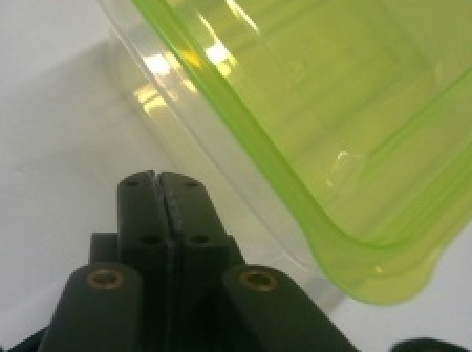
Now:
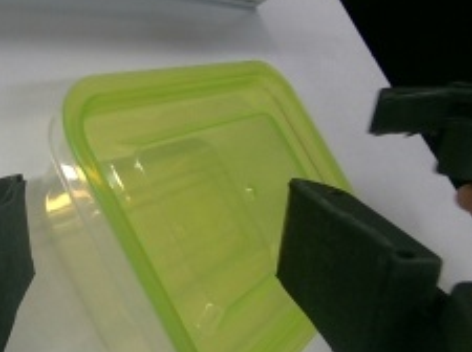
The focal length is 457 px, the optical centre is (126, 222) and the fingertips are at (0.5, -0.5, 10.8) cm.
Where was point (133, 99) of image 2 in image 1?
out of view
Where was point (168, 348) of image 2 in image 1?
[289, 221]
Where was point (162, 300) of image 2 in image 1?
[276, 166]
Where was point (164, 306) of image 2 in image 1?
[280, 173]
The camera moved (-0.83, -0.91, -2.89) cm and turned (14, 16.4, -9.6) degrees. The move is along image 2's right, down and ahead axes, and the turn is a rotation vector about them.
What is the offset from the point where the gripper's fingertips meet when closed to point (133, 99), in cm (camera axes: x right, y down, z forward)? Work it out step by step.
Same point in image 1: out of view, so can't triangulate
Estimated depth ≈ 16.1 cm
Right of the camera = (x - centre x) × depth / focal length = (133 - 126) × 16.1 / 457 = 0.2 cm
Down from the camera = (y - centre y) × depth / focal length = (99 - 222) × 16.1 / 457 = -4.3 cm
Offset = (right, down, depth) - fingertips = (0.2, -4.3, 16.1) - (0.5, -0.5, 10.8) = (-0.3, -3.8, 5.3) cm
Would the fingertips close on that exact spot? no
